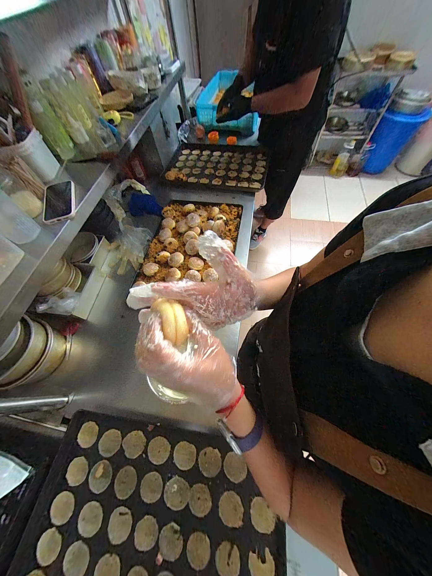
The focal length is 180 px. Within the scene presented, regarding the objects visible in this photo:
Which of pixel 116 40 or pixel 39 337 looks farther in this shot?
pixel 116 40

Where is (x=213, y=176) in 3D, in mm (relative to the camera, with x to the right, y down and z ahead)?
(-12, -657, 1077)

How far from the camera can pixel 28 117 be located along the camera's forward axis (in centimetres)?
54.2

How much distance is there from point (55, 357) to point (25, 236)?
0.430m

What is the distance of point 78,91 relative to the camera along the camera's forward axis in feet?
2.301

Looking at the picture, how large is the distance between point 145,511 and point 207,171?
144.1 centimetres

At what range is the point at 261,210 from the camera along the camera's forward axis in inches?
77.59

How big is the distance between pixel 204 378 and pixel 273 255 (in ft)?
5.657

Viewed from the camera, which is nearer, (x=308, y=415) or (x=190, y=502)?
(x=308, y=415)

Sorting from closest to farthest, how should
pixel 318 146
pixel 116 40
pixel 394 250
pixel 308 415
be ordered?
pixel 394 250 → pixel 308 415 → pixel 116 40 → pixel 318 146

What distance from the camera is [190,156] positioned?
119.4cm

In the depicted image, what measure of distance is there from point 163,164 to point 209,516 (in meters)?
1.493

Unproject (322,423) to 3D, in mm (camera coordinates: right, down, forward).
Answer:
(106, 135, 182)

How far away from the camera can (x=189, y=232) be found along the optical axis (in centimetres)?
79.4

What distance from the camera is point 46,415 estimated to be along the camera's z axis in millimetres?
590

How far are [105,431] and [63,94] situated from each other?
46.22 inches

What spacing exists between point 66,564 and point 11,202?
863 millimetres

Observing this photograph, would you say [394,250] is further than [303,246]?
No

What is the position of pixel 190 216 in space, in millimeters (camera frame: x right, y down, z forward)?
(-115, -319, 817)

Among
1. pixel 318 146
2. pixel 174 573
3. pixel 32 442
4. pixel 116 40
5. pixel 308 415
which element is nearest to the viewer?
pixel 308 415

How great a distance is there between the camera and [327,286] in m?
0.241

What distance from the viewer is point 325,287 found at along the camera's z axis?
9.58 inches

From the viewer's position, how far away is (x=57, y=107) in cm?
64.5
